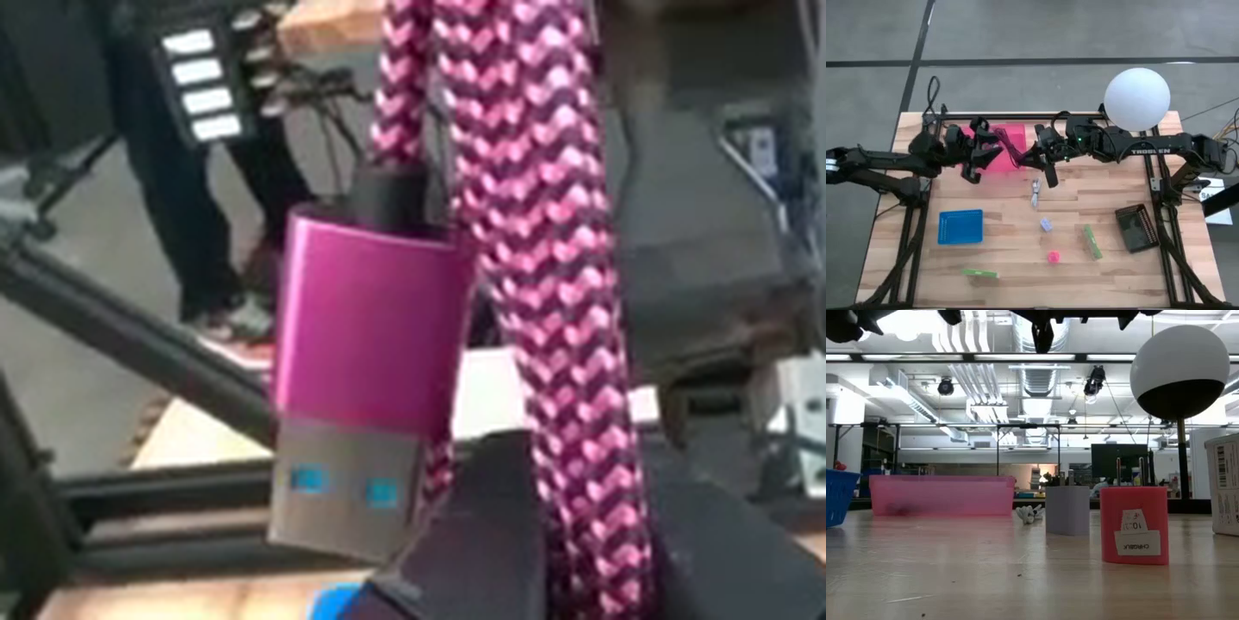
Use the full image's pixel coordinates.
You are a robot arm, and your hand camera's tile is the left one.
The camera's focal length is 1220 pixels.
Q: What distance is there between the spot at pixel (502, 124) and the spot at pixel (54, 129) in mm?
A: 3909
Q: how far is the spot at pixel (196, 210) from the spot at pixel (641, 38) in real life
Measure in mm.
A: 2399
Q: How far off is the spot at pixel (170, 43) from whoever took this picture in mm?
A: 1704
